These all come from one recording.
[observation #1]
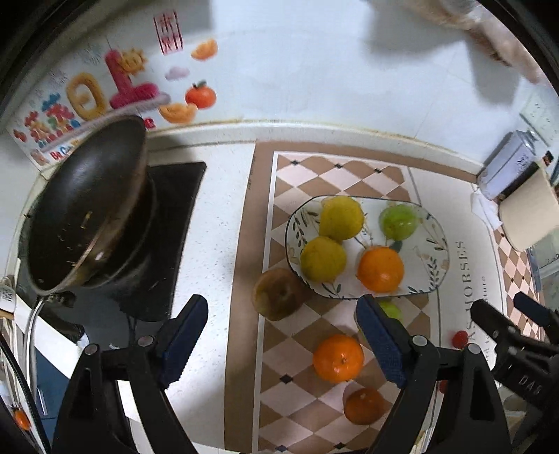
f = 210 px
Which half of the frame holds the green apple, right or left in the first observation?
right
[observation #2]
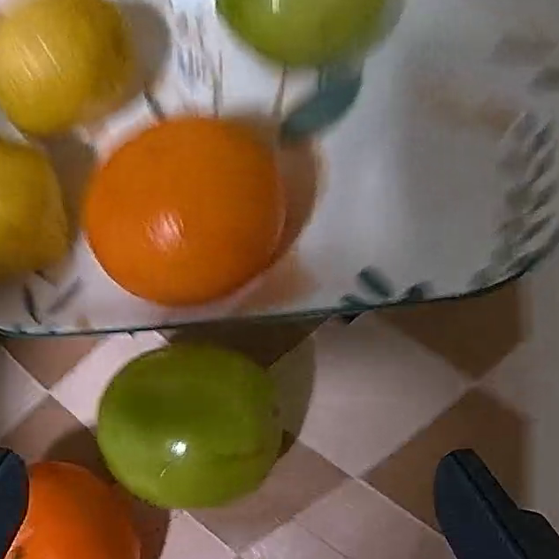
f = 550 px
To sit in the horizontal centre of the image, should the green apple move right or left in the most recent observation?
right
